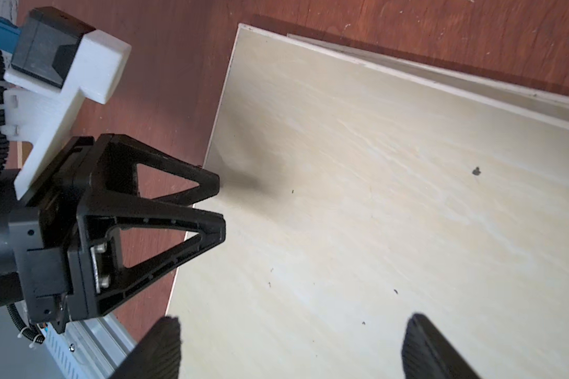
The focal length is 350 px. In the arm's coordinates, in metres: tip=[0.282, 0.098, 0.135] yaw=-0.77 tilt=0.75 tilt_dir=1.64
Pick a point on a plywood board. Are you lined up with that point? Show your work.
Plywood board: at (461, 262)
Where the gripper would land if it went straight down: (425, 236)
Error right in the image ~ 0.018 m
Error up in the image ~ -0.010 m
Image right, in the arm's axes = (cos(yaw), sin(yaw)) = (cos(-0.77), sin(-0.77)) = (0.718, -0.696)
Image up, in the arm's axes = (-sin(yaw), cos(yaw)) = (0.696, 0.718)
Move = error right * image right + error up * image up = 0.018 * (0.718, -0.696) + (-0.010) * (0.696, 0.718) = (0.006, -0.020) m
New position = tip + move = (0.282, 0.098) + (0.006, -0.020) = (0.288, 0.078) m
Distance to move = sqrt(0.006**2 + (-0.020)**2) = 0.021 m
Lined up (within 0.02 m)? 0.021 >= 0.02, so no
